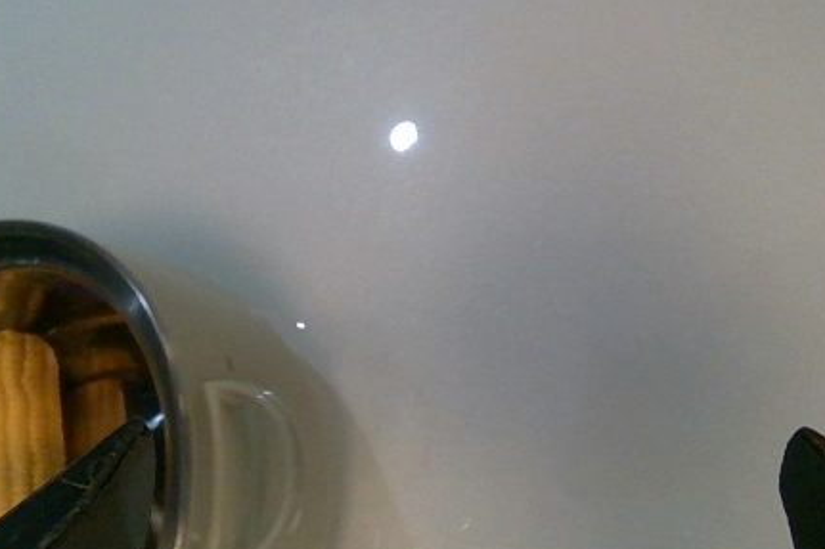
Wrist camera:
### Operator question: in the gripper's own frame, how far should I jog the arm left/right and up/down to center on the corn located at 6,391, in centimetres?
19.4 centimetres to the left / 15.1 centimetres down.

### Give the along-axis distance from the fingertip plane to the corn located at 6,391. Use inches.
About 8.0 inches.

